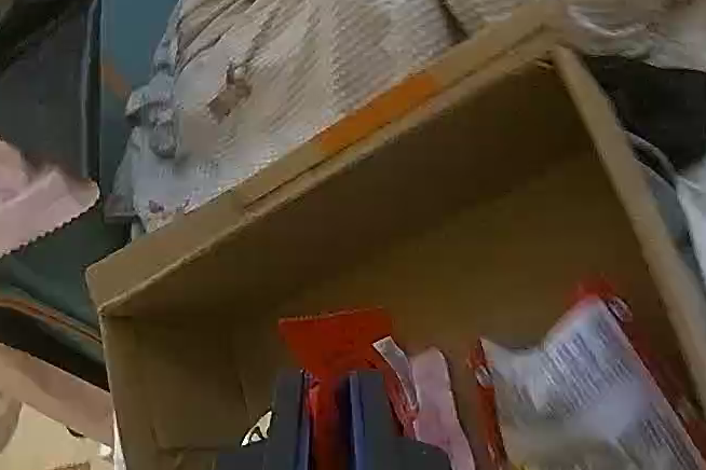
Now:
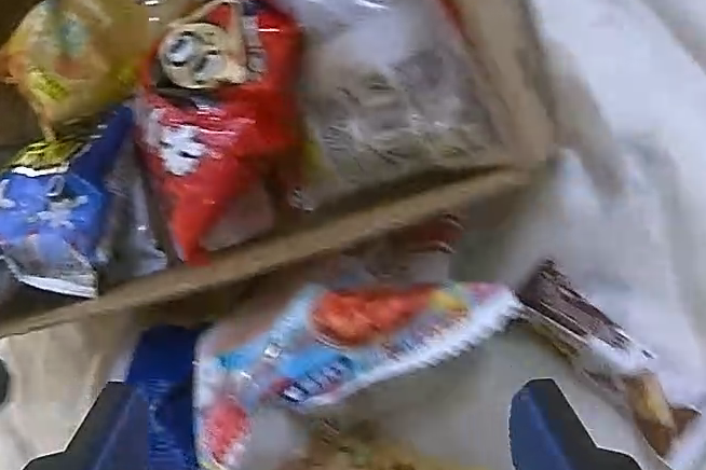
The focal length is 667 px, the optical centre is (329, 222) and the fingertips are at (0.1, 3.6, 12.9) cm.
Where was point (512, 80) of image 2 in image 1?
out of view
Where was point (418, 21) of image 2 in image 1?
[637, 397]
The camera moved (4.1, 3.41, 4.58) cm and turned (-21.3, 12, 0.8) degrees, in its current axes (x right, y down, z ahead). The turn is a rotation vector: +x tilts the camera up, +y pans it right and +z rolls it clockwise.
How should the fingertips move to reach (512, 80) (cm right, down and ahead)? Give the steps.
Same point in image 1: out of view, so can't triangulate
Estimated depth: about 16.9 cm
Right of the camera: about 4.8 cm
Down from the camera: about -3.8 cm
Offset = (right, down, depth) - fingertips = (4.8, -3.8, 16.9) - (0.1, 3.6, 12.9) = (4.7, -7.4, 4.0) cm
Would the fingertips close on that exact spot? no
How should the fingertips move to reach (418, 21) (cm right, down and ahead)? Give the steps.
Same point in image 1: (637, 397)
Lens distortion: too large to triangulate
Estimated depth: about 20.3 cm
Right of the camera: about 2.8 cm
Down from the camera: about -6.4 cm
Offset = (right, down, depth) - fingertips = (2.8, -6.4, 20.3) - (0.1, 3.6, 12.9) = (2.7, -10.0, 7.4) cm
Would the fingertips close on that exact spot? no
